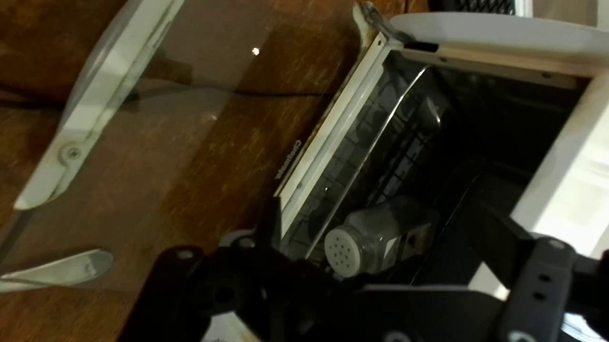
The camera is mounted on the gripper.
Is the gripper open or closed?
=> It looks open
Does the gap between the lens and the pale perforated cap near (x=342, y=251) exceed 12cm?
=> yes
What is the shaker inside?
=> Oven
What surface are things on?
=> They are on a brown, wood-like surface.
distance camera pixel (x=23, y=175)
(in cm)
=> 21.2cm
